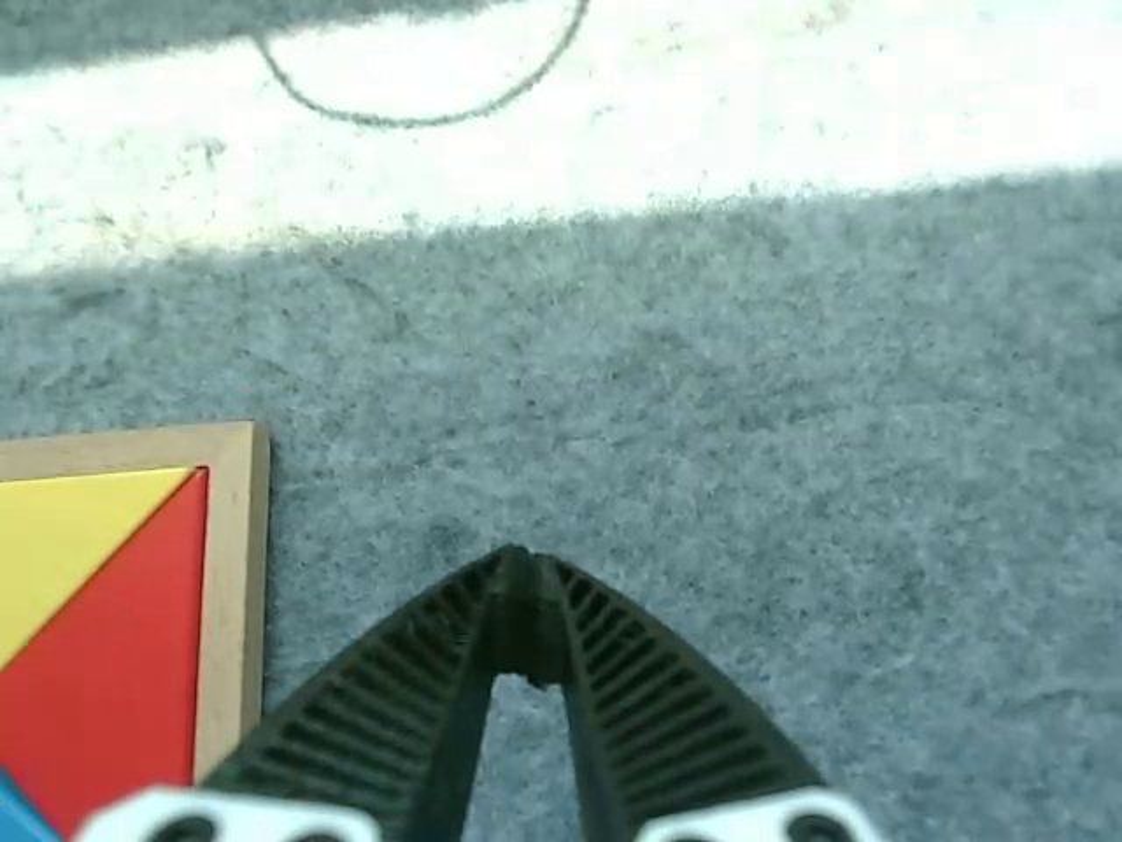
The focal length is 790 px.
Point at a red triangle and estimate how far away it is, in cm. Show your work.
Position in the image: (99, 692)
Endpoints: (25, 647), (196, 656)
Size in pixels = sqrt((196 - 25)**2 + (656 - 647)**2) = 171 px
Physical size ~ 3.6 cm
Distance = focal length * physical size / size in pixels = 790 * 3.6 / 171 = 16.6 cm
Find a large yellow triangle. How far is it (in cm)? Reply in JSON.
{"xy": [63, 525], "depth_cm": 16.8}
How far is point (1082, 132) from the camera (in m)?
0.187
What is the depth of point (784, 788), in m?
0.080
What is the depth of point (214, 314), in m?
0.189
